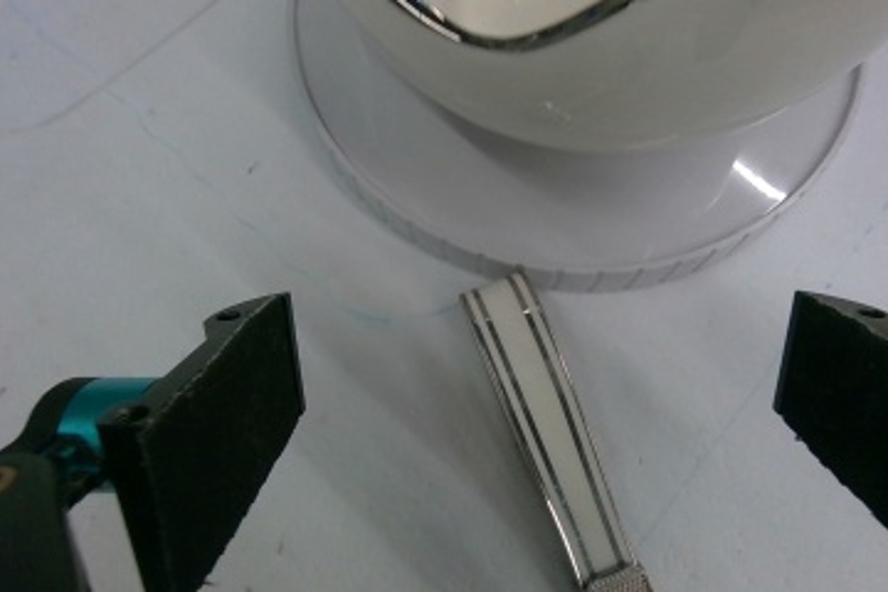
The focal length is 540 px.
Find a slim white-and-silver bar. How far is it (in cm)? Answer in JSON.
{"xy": [543, 420], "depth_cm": 12.4}
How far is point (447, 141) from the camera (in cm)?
14.6
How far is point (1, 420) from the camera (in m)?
0.138
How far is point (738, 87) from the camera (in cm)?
9.0
